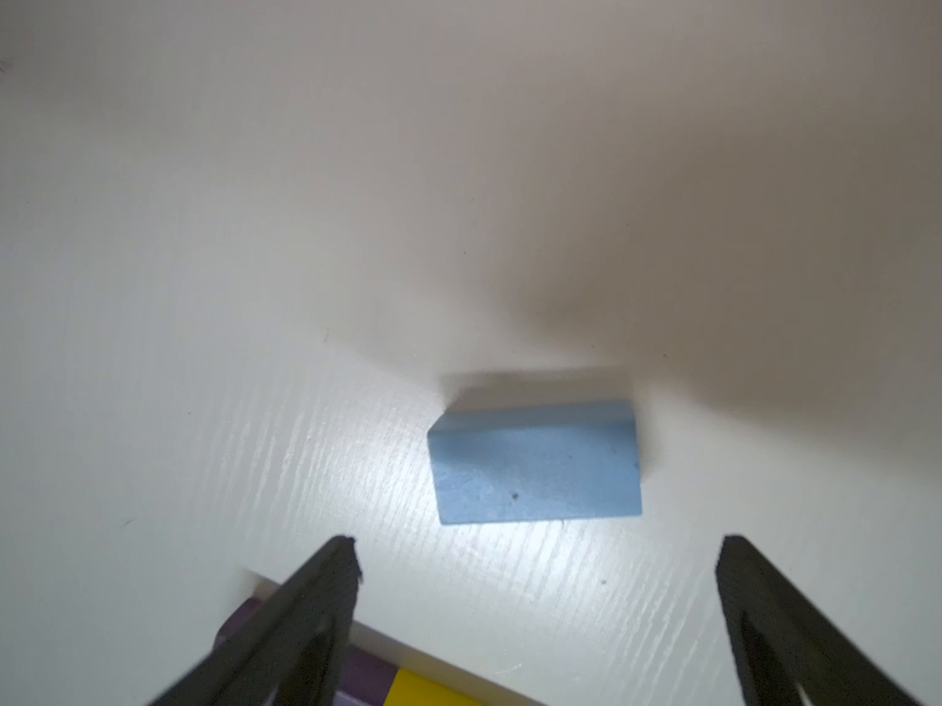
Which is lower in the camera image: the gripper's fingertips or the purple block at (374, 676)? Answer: The purple block at (374, 676).
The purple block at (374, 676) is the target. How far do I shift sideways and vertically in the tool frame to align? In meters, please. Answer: Left by 0.056m and down by 0.078m.
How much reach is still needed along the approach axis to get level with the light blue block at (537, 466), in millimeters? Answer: Approx. 30mm.
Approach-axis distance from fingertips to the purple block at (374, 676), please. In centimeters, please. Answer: Approx. 1.7cm.
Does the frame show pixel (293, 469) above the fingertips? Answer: Yes.
